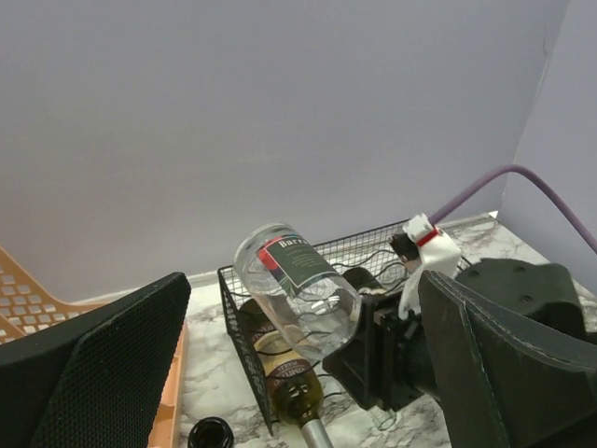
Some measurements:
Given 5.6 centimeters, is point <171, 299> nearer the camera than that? No.
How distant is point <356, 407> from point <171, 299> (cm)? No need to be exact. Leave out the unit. 53
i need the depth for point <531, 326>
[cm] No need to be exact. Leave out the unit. 9
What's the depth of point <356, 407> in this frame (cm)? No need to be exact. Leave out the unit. 58
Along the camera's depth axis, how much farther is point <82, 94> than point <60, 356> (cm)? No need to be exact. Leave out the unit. 51
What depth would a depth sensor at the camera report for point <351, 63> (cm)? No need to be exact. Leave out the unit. 69
